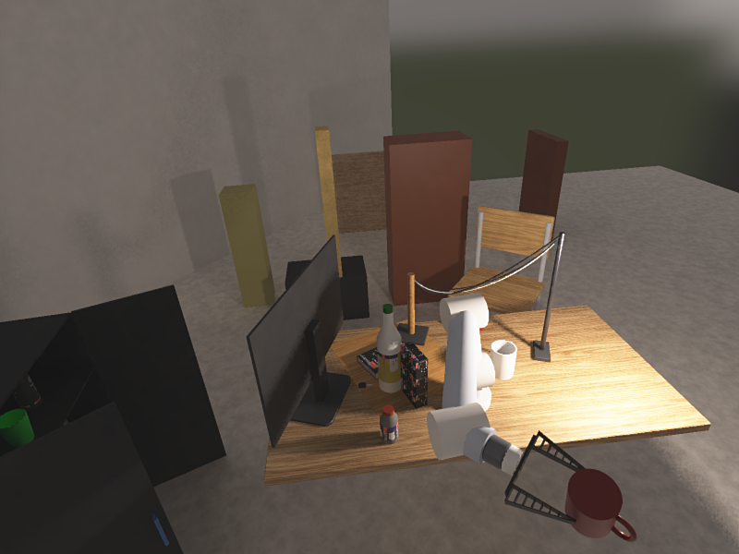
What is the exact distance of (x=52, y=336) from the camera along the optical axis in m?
1.36

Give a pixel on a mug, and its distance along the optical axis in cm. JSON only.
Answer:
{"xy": [503, 361], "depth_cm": 135.2}

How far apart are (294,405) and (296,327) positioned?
0.22 metres

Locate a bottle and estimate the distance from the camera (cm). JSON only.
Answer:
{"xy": [389, 425], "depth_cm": 115.1}

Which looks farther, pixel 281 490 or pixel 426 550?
pixel 281 490

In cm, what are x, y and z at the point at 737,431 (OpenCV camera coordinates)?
(175.3, 73.7, 204.0)

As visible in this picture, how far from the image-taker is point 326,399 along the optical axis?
1338 millimetres

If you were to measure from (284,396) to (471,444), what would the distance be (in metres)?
0.49

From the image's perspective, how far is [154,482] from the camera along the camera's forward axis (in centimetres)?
192.9

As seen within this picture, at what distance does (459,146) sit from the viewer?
104.81 inches

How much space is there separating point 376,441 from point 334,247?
0.60 meters

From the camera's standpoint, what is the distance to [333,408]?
51.25 inches

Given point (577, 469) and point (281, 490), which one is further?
point (281, 490)

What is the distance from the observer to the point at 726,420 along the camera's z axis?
2101 mm

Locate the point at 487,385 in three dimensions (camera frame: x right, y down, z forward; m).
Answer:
(0.341, 0.314, 1.239)

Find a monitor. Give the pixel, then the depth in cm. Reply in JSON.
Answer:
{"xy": [300, 348], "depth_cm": 119.0}

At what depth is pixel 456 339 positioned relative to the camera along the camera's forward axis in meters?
1.11

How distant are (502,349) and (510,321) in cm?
27.7

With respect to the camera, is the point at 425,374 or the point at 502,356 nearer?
the point at 425,374

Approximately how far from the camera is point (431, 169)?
271.3 centimetres
